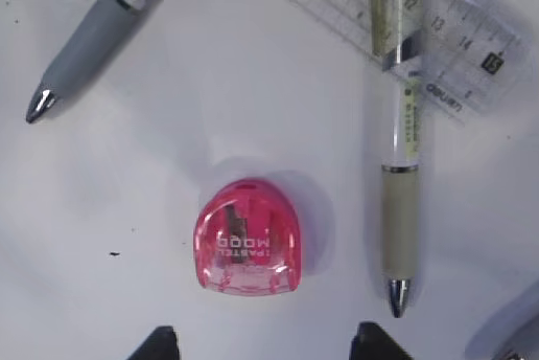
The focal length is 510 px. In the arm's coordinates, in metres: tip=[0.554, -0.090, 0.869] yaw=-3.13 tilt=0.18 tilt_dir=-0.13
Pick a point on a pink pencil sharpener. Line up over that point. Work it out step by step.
Pink pencil sharpener: at (247, 230)
Spot straight below the gripper: (287, 240)
Error right in the image ≈ -0.014 m
Error up in the image ≈ 0.003 m
Image right, in the arm's axes = (cos(yaw), sin(yaw)) = (cos(-3.13), sin(-3.13)) = (-1.000, -0.012)
Image up, in the arm's axes = (-sin(yaw), cos(yaw)) = (0.012, -1.000)
Move = error right * image right + error up * image up = -0.014 * (-1.000, -0.012) + 0.003 * (0.012, -1.000) = (0.014, -0.003) m
Goal = tip + move = (0.554, -0.090) + (0.014, -0.003) = (0.568, -0.093) m
Distance to move = sqrt(0.014^2 + (-0.003)^2) = 0.014 m
Lined up to begin with (within 0.02 m)? 0.014 < 0.02, so yes
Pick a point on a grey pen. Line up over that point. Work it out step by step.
Grey pen: at (110, 20)
Spot straight below the gripper: (287, 240)
Error right in the image ≈ -0.060 m
Error up in the image ≈ 0.068 m
Image right, in the arm's axes = (cos(yaw), sin(yaw)) = (cos(-3.13), sin(-3.13)) = (-1.000, -0.012)
Image up, in the arm's axes = (-sin(yaw), cos(yaw)) = (0.012, -1.000)
Move = error right * image right + error up * image up = -0.060 * (-1.000, -0.012) + 0.068 * (0.012, -1.000) = (0.061, -0.067) m
Goal = tip + move = (0.554, -0.090) + (0.061, -0.067) = (0.615, -0.157) m
Distance to move = sqrt(0.061^2 + (-0.067)^2) = 0.091 m
Lined up to begin with (within 0.02 m)? 0.091 >= 0.02, so no
